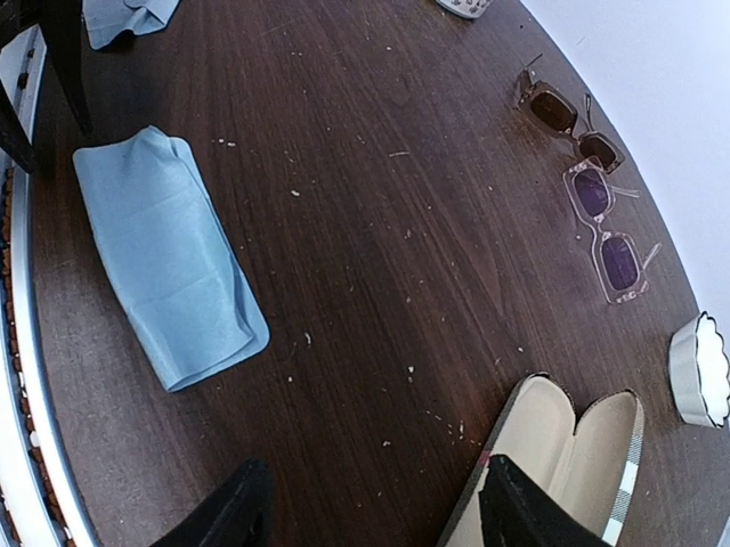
(1) Can you tell if the point at <463, 460> is more than 26 cm away from the camera? True or false?
Solution: false
(2) Do you think the point at <134, 515> or the point at <97, 128> is closer to the camera?
Solution: the point at <134, 515>
(3) Can you tell how far the point at <62, 454> is from the camera in cm?
Solution: 12.3 cm
(4) In this picture, how far from the camera is the point at <462, 163> in cm?
Solution: 29.6 cm
(5) Find the distance between the point at <411, 483> and the camera. [cm]
Solution: 18.8 cm
(6) How much is the distance from the point at <462, 163> to the point at <134, 515> in cm?
Solution: 31.5 cm
(7) Along the viewing direction, how far away is the point at <250, 509> in cm?
Solution: 7.8 cm
(8) If you stretched a string from the point at <250, 509> straight to the point at <97, 128>, how long would it be in cm?
Solution: 22.2 cm
